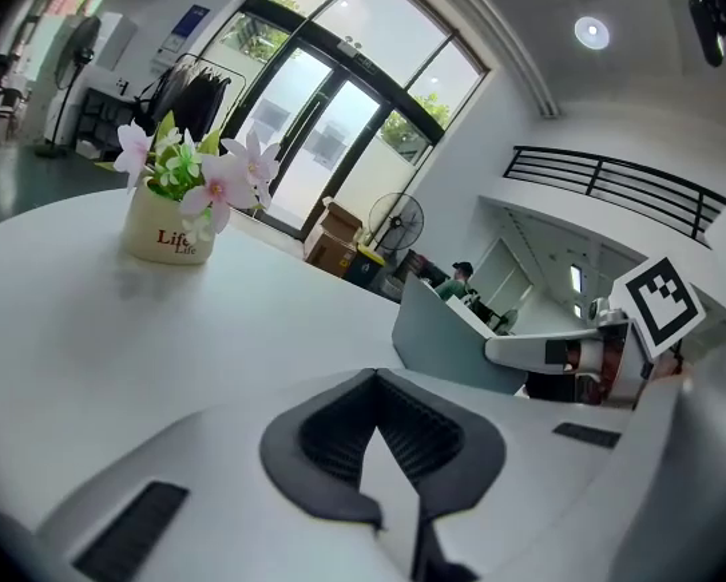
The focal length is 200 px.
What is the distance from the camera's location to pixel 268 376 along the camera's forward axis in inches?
7.09

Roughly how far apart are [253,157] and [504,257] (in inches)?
209.56

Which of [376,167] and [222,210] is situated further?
[376,167]

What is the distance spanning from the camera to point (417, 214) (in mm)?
2841

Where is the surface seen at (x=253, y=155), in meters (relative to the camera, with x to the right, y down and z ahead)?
(-0.117, -0.138, 0.171)

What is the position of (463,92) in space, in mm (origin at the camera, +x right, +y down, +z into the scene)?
(1639, -3252, 2203)

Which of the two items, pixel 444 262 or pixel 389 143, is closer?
pixel 389 143

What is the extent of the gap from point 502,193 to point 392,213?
6.159ft

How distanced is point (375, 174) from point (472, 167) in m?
1.64

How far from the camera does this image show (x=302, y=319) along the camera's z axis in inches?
11.41

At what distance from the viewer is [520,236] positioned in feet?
12.44

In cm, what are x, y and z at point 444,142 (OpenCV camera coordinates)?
(120.7, -220.3, 241.0)

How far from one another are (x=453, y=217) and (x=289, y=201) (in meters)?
2.61

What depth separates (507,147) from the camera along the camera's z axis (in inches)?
101.75

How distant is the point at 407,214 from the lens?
9.254ft

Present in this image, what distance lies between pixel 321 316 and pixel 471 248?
3.96 metres

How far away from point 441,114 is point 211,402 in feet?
12.68

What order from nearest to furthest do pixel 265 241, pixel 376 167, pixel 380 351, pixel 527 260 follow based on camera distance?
pixel 380 351 → pixel 265 241 → pixel 376 167 → pixel 527 260

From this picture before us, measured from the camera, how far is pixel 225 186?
0.15 m

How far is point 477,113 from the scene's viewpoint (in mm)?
2192

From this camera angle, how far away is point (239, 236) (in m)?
0.37

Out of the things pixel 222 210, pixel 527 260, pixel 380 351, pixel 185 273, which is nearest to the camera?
pixel 222 210

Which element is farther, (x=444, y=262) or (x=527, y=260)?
(x=527, y=260)
